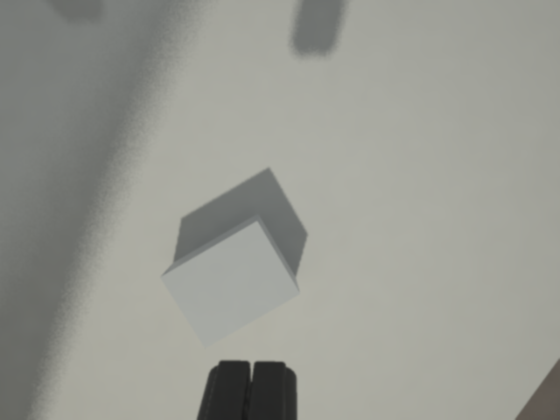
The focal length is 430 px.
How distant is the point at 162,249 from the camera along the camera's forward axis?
0.251 metres

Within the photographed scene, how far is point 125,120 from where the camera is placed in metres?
0.243

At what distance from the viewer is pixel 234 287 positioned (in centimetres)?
22.3

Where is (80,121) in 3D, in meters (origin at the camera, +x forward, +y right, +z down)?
(0.242, -0.113, -0.050)

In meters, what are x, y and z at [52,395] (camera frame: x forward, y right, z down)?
(0.259, -0.137, 0.112)

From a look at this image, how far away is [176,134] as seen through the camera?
0.244 metres

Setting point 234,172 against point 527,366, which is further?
point 527,366

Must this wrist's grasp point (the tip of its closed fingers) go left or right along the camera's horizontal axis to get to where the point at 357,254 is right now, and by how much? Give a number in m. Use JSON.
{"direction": "right", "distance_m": 0.054}

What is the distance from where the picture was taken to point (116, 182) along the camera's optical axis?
0.808 ft

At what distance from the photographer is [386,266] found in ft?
0.846

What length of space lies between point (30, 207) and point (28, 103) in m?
0.059

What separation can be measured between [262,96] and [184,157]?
0.185 feet

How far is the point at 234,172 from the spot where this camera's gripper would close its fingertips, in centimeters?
15.1

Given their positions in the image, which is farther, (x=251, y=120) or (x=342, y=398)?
(x=342, y=398)

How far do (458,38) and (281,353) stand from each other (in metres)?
0.212

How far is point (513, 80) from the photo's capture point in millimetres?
248

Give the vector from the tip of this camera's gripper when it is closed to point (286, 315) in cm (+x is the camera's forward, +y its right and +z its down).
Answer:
(14.5, 1.1, 1.8)

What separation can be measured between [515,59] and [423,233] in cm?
11.3

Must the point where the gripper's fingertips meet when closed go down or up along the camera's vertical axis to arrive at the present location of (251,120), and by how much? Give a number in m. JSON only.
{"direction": "up", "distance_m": 0.097}

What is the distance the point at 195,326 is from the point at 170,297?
0.125 ft

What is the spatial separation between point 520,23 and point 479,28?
24 millimetres

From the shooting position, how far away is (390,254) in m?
0.257

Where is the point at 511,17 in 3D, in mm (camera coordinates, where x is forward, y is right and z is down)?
(245, 132, -110)

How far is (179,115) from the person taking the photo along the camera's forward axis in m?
0.243
